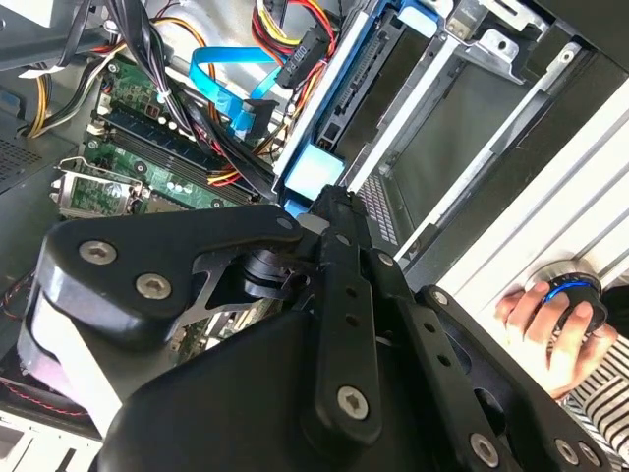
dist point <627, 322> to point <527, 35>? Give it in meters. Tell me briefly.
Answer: Point <627, 322> and point <527, 35> are 0.676 m apart.
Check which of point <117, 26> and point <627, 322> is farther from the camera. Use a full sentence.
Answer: As for point <117, 26> and point <627, 322>, the farther away is point <627, 322>.
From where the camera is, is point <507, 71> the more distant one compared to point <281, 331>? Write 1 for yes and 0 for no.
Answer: 1
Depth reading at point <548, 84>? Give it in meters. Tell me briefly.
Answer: The camera sees point <548, 84> at a depth of 0.163 m.
